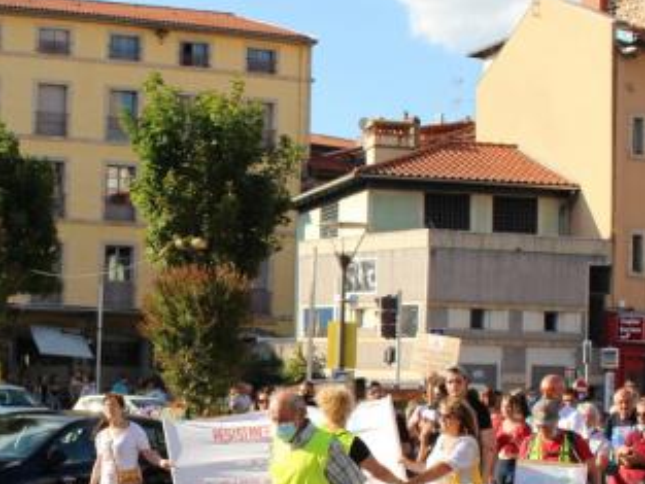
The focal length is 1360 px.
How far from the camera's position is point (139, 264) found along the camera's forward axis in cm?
5143

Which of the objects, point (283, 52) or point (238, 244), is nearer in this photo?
point (238, 244)

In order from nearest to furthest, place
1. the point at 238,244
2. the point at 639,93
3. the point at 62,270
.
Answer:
the point at 238,244
the point at 639,93
the point at 62,270

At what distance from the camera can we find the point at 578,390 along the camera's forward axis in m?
18.9

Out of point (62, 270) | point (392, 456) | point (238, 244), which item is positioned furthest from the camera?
point (62, 270)

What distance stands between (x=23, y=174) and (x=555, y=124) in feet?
52.4

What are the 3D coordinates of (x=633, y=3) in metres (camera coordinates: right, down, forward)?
(10.24, -7.94, 47.19)

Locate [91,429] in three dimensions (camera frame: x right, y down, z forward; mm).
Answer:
(-2404, 1961, 14006)

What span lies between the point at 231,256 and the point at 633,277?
41.3 ft

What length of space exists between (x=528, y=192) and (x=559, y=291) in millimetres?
3280

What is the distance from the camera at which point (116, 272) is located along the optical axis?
5039cm

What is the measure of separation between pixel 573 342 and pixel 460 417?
2893 cm

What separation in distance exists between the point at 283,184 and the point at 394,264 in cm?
384

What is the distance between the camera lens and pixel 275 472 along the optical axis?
25.3ft

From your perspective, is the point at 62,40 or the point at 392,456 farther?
the point at 62,40

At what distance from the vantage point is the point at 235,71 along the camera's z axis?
5396cm

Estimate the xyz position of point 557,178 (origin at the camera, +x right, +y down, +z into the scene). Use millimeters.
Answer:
(6741, -1841, 40734)

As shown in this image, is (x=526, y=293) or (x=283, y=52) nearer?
(x=526, y=293)

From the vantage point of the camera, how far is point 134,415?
14.8 meters

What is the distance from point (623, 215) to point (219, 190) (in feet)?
41.1

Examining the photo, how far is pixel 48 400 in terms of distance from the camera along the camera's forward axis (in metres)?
42.5

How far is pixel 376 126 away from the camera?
43.2 m

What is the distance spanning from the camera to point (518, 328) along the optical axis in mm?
37760
